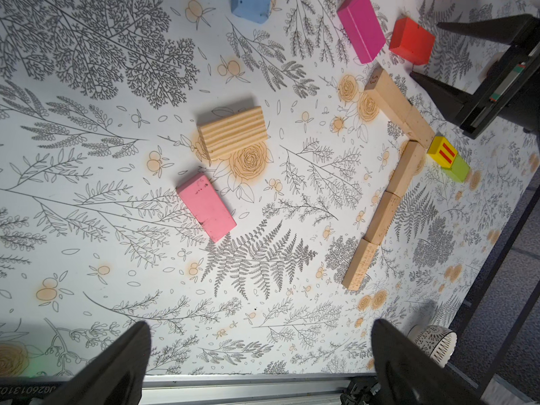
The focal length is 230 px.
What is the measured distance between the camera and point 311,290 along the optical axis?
13.15 inches

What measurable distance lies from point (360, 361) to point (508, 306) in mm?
482

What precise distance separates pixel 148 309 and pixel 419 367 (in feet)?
0.76

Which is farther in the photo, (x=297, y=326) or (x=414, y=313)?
(x=414, y=313)

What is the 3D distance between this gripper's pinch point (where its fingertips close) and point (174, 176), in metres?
0.15

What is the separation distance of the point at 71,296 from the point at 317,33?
0.32m

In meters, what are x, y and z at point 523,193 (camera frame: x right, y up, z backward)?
(0.712, 0.023, -0.679)

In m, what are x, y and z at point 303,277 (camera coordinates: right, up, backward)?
(0.046, -0.097, -0.319)

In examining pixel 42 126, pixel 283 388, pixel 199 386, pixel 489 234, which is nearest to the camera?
pixel 42 126

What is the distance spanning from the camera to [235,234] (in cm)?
24.8

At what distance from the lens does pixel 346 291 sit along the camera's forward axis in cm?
37.6

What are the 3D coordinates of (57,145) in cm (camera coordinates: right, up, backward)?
(-15.5, 3.8, -15.6)

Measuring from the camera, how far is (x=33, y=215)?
16.0 centimetres

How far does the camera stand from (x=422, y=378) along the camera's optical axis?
6.9 centimetres

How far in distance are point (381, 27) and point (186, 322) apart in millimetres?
382

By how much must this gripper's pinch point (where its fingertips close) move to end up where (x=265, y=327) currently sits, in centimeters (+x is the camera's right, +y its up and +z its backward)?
(-0.2, -10.9, -21.5)

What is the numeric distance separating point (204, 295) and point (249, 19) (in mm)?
256

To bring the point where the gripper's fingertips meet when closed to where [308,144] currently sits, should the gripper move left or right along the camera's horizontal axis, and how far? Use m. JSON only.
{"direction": "right", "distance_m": 0.049}

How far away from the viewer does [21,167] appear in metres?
0.15

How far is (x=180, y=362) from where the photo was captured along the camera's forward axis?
0.26m

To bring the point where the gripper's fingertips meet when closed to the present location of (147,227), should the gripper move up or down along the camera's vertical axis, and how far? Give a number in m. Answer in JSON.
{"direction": "up", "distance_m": 0.029}

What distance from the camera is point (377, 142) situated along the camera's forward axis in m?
0.32

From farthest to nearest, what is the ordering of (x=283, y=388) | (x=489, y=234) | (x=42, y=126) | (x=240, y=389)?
(x=489, y=234), (x=283, y=388), (x=240, y=389), (x=42, y=126)

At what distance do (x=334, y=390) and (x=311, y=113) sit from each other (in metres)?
0.48

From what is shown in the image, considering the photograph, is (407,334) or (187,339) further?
(407,334)

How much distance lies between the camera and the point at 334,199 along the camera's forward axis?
0.31 metres

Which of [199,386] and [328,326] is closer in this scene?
[199,386]
